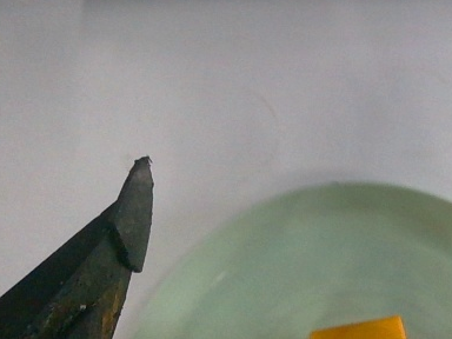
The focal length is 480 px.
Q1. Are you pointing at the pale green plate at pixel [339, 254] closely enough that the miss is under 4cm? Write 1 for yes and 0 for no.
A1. 0

